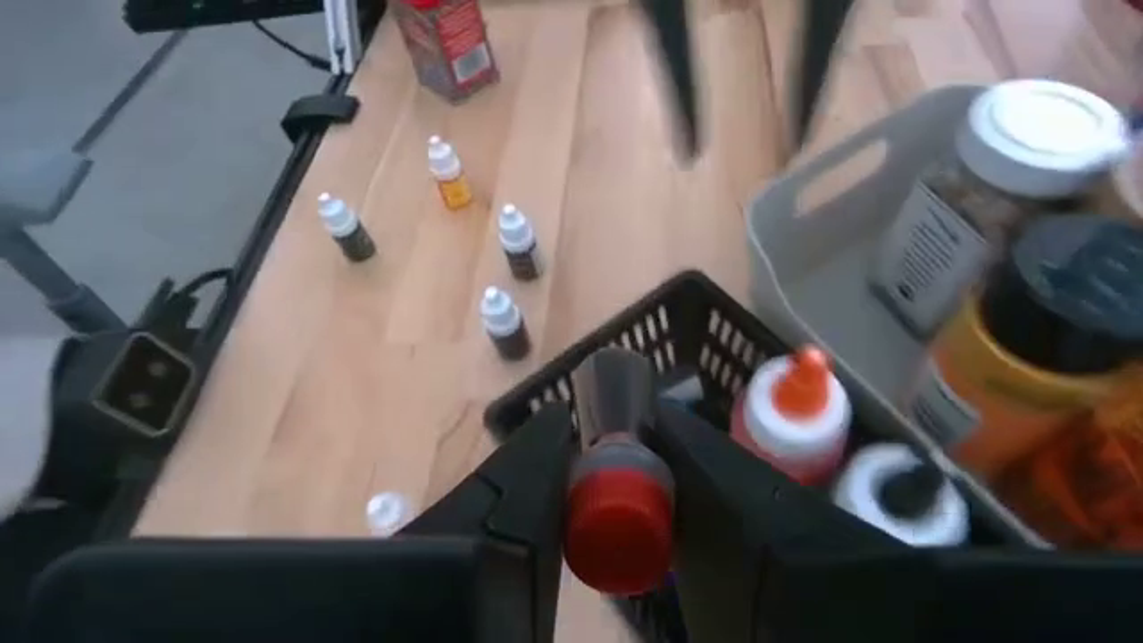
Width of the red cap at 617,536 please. 1.4 centimeters
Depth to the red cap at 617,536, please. 8.0 centimeters
